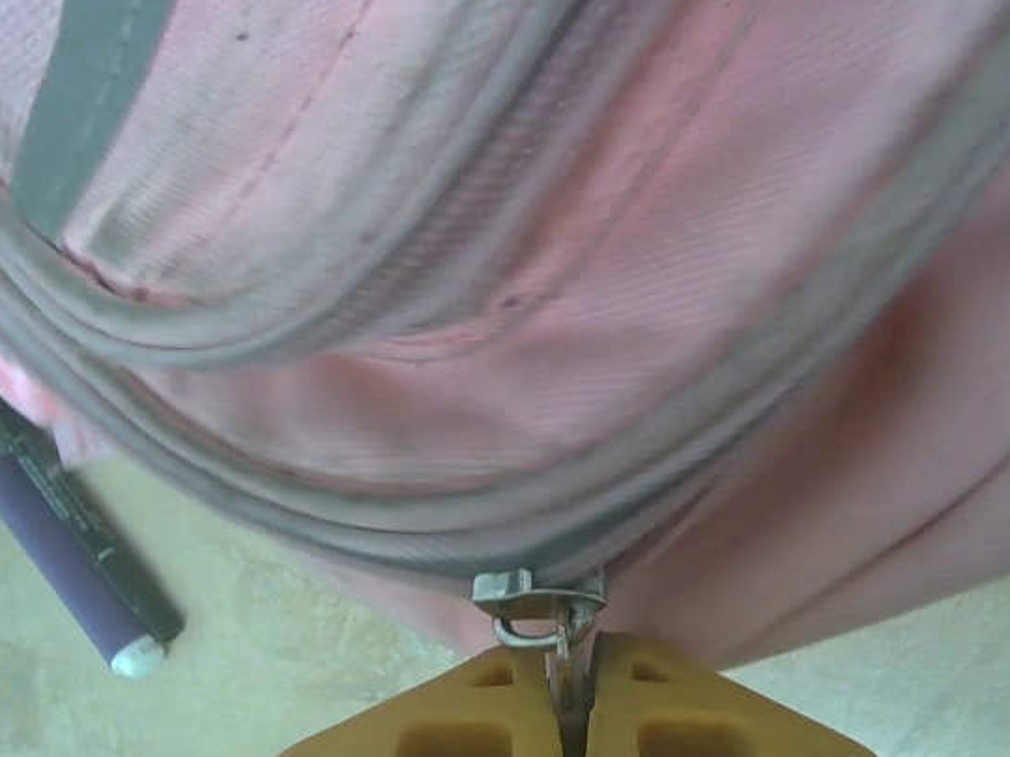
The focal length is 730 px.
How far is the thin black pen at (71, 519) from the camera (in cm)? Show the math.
Actual size ≈ 2.6 cm
Opposite edges: (27, 552), (95, 502)
Size in pixels = sqrt((95 - 27)^2 + (552 - 502)^2) = 84 px
Depth = focal length * actual size / size in pixels = 730 * 2.6 / 84 = 22.6 cm
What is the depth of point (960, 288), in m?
0.09
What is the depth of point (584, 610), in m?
0.09
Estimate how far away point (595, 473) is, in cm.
8.7
